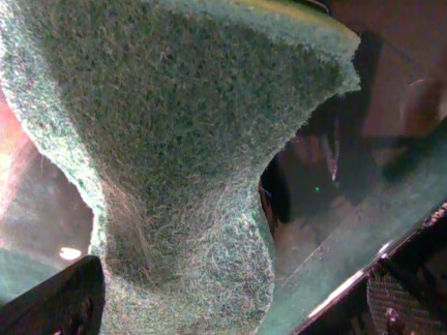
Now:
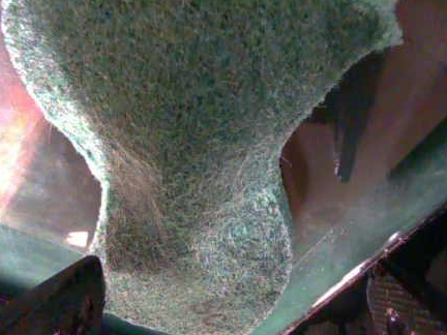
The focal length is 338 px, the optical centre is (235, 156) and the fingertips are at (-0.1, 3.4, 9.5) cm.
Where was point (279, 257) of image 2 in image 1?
[262, 278]
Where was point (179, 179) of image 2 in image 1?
[162, 211]
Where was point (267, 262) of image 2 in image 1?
[250, 282]
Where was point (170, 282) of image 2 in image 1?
[157, 306]
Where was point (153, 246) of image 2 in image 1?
[141, 272]
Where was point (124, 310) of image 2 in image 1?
[113, 333]
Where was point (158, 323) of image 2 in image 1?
out of view
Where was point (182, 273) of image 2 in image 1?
[168, 298]
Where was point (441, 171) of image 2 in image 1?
[416, 194]
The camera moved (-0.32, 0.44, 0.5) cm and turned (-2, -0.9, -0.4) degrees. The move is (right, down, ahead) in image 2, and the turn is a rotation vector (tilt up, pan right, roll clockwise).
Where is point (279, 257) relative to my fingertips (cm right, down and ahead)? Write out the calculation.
Same point in image 1: (262, 278)
Lens distortion: small
Without the rotation = (262, 278) rotated by (2, 0.9, 0.4) degrees = (266, 265)
Shift in x = 266 - 279 = -13 px
Pixels from centre = 266 - 235 = 31 px
Depth = (focal length × move right - pixels from centre × move ahead) / shift = (338 × (-0.32) - 31 × 0.5) / (-13) = (-108.16 - 15.5) / (-13) = -123.66 / (-13) = 9.5 cm
Right of the camera = (x - centre x) × depth / focal length = (279 - 235) × 9.5 / 338 = 1.2 cm
Down from the camera = (y - centre y) × depth / focal length = (257 - 156) × 9.5 / 338 = 2.8 cm
Offset = (right, down, depth) - fingertips = (1.2, 2.8, 9.5) - (-0.1, 3.4, 9.5) = (1.3, -0.6, 0.0) cm
If I closed now, would that point be between the fingertips? yes
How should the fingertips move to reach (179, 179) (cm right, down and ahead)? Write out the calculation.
Same point in image 1: (162, 211)
Lens distortion: small
Without the rotation = (162, 211) rotated by (2, 0.9, 0.4) degrees = (168, 198)
Shift in y = 198 - 179 = 19 px
Pixels from centre = 198 - 156 = 42 px
Depth = (focal length × move down - pixels from centre × move ahead) / shift = (338 × 0.44 - 42 × 0.5) / 19 = (148.72 - 21) / 19 = 127.72 / 19 = 6.7 cm
Right of the camera = (x - centre x) × depth / focal length = (179 - 235) × 6.7 / 338 = -1.1 cm
Down from the camera = (y - centre y) × depth / focal length = (179 - 156) × 6.7 / 338 = 0.5 cm
Offset = (right, down, depth) - fingertips = (-1.1, 0.5, 6.7) - (-0.1, 3.4, 9.5) = (-1.0, -2.9, -2.8) cm
If I closed now, would that point be between the fingertips? no
